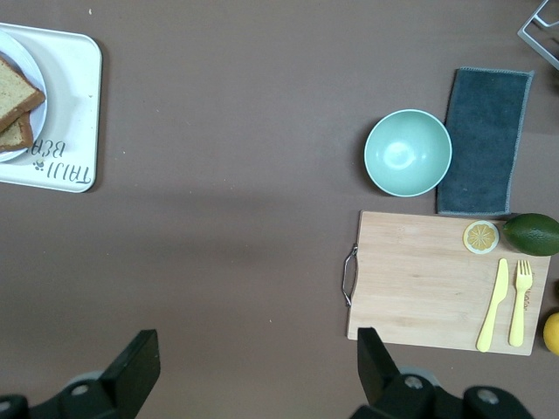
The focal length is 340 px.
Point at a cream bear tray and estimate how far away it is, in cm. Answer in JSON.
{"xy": [61, 161], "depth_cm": 59.8}
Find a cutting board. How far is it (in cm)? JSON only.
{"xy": [422, 288], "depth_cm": 59.0}
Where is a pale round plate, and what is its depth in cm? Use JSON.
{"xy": [18, 63], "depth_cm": 57.6}
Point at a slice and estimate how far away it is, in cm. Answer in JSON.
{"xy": [20, 96], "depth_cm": 53.8}
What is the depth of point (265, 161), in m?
0.582
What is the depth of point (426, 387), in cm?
10.1
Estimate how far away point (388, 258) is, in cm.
58.5
